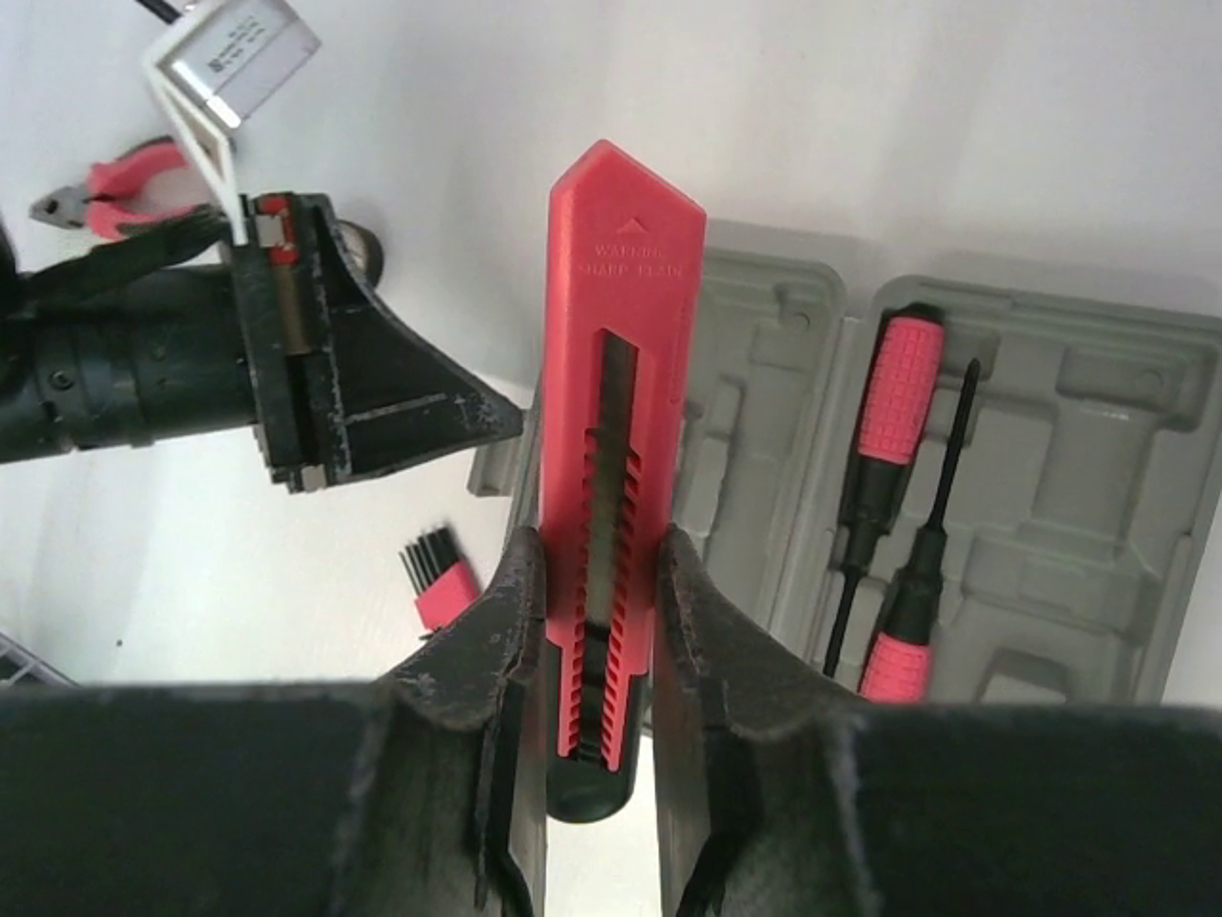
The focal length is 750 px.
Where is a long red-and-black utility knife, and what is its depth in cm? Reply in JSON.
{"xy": [625, 237], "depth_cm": 10.7}
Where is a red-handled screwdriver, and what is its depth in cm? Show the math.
Pixel: (902, 383)
Edge pixels: (848, 483), (902, 496)
Apparent span = √((902 − 848)² + (496 − 483)²) = 56 px
True span ≈ 2.0 cm
Distance from the camera = focal length × true span ÷ apparent span = 750 × 2.0 ÷ 56 = 26.8 cm
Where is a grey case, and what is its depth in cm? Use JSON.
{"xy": [1089, 482], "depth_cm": 26.3}
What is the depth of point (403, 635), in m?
0.383
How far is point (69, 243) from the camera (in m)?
0.476
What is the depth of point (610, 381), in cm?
12.0
